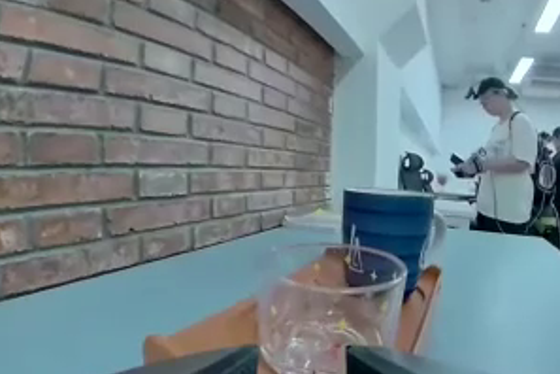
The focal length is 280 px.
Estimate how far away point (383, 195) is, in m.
0.199
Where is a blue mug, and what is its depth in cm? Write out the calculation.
Pixel: (398, 223)
Endpoints: (352, 188), (429, 253)
Apparent size = √((429 − 352)² + (253 − 188)²) = 101 px
Real size ≈ 7.8 cm
Distance from the camera = focal length × real size / apparent size = 280 × 7.8 / 101 = 21.6 cm
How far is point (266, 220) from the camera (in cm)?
80.1
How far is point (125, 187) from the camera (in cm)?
43.5
